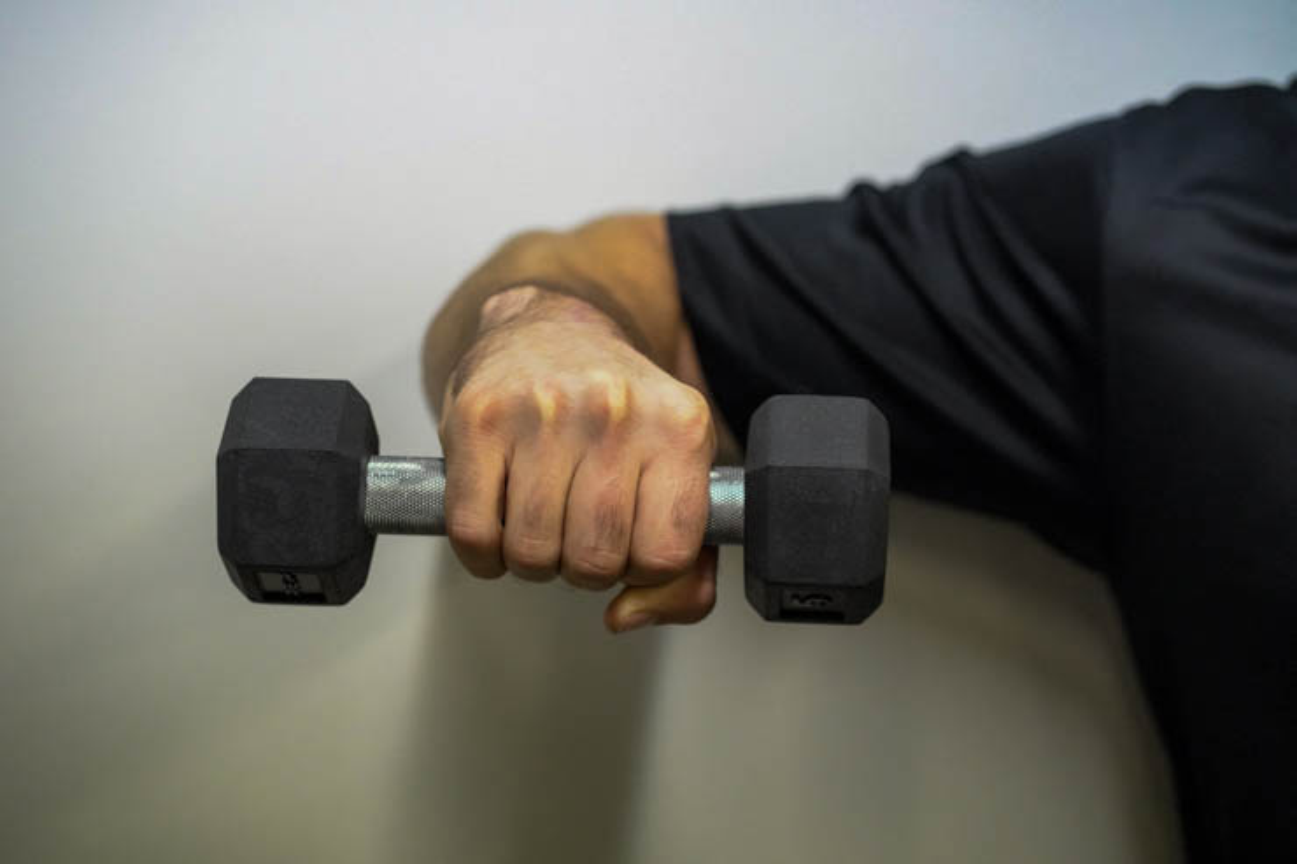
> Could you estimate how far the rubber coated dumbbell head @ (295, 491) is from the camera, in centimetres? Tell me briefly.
Approximately 47.1 centimetres.
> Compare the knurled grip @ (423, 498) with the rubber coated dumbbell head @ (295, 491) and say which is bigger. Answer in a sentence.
That would be the knurled grip.
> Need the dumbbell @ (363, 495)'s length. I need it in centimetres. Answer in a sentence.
My estimate is 21.7 centimetres.
